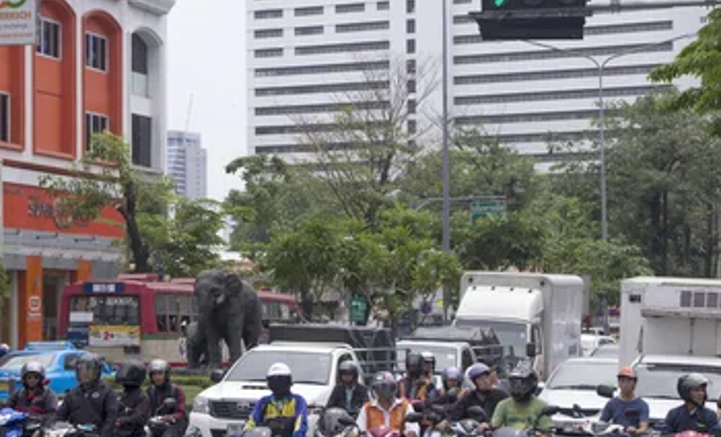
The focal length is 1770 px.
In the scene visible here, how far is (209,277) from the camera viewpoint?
34.8 m

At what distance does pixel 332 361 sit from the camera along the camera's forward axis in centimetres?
2415

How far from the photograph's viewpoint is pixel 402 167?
213 ft

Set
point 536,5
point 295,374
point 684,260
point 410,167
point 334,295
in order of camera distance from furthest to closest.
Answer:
point 684,260, point 410,167, point 334,295, point 295,374, point 536,5

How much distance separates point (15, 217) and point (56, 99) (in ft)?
17.1

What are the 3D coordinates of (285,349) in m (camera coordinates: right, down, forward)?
(-1.03, 1.80, 24.32)

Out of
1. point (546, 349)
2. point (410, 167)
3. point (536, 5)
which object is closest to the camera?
point (536, 5)

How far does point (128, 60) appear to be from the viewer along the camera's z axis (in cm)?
6282

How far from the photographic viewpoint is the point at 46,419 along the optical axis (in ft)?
52.4

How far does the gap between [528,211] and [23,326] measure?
65.4 ft

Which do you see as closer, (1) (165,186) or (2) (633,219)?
(1) (165,186)

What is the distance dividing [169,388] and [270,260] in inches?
1175

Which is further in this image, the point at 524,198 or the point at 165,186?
the point at 524,198

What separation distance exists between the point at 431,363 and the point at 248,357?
2.66 meters

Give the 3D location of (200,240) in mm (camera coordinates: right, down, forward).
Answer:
(-5195, 702, 57619)

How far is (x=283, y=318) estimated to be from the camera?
5706 centimetres

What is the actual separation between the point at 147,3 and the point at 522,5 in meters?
49.0

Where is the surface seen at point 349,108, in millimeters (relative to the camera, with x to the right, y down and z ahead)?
(-402, -3882, 62707)

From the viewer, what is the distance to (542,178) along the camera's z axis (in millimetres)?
77895

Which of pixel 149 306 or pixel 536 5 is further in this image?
pixel 149 306

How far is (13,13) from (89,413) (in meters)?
7.63

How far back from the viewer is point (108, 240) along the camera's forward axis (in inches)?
2425

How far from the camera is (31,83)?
5629 cm
